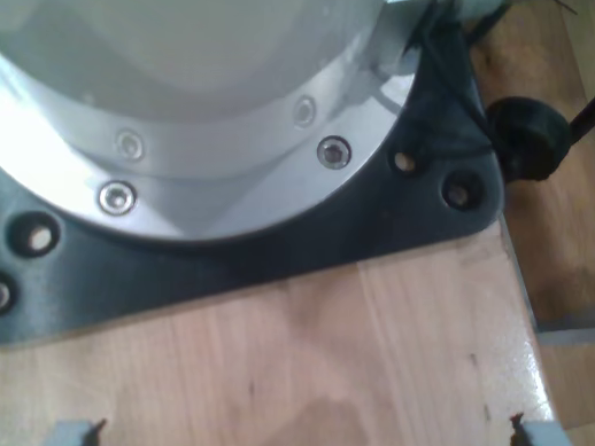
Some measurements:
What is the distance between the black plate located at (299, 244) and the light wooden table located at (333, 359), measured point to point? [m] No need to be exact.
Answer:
Roughly 0.03 m in a straight line.
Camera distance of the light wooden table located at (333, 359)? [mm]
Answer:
Looks like 183 mm.
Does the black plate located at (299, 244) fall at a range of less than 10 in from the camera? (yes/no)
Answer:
Yes.
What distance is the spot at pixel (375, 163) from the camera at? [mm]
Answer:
I'd say 189 mm.
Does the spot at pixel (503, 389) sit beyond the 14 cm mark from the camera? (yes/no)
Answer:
Yes.
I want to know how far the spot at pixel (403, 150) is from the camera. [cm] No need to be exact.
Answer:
Looks like 19 cm.
